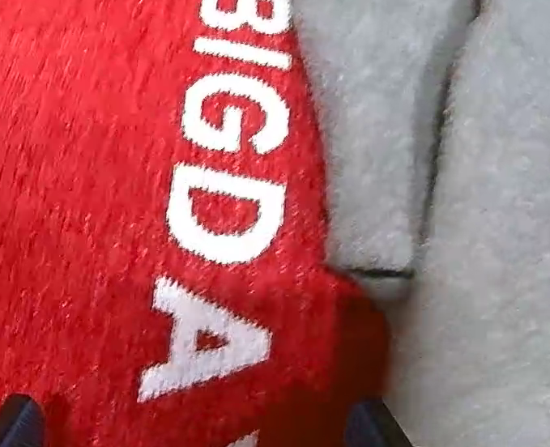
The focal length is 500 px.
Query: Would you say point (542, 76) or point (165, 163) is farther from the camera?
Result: Point (542, 76).
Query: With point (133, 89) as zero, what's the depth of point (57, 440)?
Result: -0.039 m.
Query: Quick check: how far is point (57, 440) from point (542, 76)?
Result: 0.230 m.
